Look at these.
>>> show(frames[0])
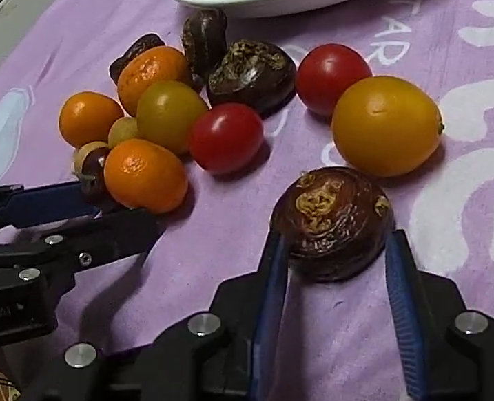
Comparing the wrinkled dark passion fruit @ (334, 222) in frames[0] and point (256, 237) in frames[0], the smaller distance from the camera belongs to the wrinkled dark passion fruit @ (334, 222) in frames[0].
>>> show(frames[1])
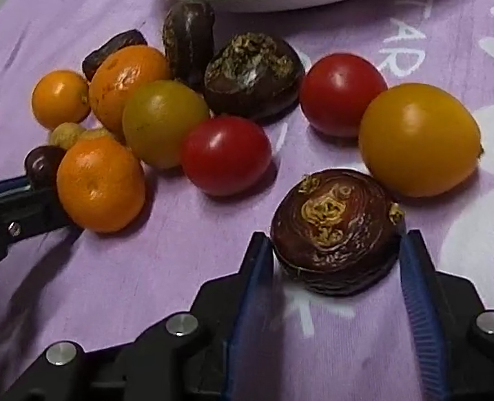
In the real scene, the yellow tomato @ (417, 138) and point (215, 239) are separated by 8.2 centimeters, point to point.
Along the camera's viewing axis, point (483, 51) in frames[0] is 15.5 centimeters out.
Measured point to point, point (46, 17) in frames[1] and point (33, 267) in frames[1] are 28.8 centimeters apart.
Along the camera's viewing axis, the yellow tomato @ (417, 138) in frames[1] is 10.9 centimeters out.
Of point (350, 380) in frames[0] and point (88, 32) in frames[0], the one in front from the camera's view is point (350, 380) in frames[0].
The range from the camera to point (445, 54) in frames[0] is 16.5 centimeters.
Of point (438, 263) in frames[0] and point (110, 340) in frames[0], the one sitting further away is point (110, 340) in frames[0].
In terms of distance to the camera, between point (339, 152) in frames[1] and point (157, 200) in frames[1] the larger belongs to point (157, 200) in frames[1].
